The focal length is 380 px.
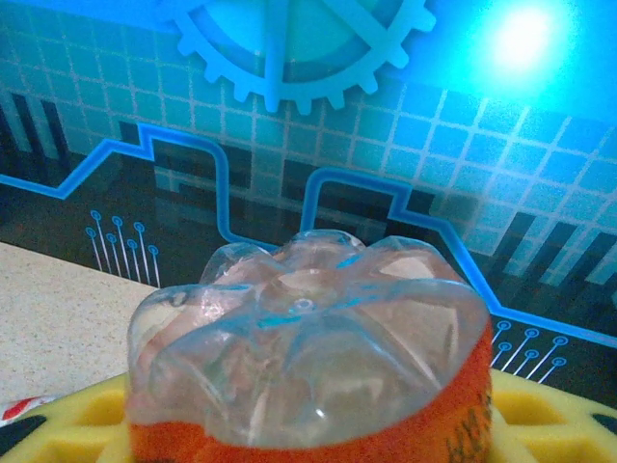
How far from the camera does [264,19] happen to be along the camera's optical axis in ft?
1.16

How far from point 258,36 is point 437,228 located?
28.2 centimetres

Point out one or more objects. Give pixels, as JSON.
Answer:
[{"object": "clear bottle", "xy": [308, 338]}]

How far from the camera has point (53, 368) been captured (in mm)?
507

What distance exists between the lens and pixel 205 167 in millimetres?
471

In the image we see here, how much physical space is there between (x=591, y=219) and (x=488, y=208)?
3.97 inches

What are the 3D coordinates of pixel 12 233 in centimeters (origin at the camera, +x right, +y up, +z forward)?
(-52.1, 0.3, 65.3)

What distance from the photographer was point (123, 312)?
592 millimetres

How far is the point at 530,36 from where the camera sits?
31.1cm

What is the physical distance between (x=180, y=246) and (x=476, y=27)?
18.07 inches

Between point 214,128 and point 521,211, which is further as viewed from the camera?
point 214,128

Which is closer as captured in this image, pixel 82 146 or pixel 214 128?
pixel 214 128

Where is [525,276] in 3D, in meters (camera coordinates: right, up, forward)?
(0.258, -0.049, 0.448)

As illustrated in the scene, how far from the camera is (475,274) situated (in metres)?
0.47

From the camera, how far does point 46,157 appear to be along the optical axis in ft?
1.73

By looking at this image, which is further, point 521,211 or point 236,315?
point 521,211

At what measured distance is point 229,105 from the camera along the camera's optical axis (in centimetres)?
41.5

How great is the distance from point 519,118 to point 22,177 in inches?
26.14
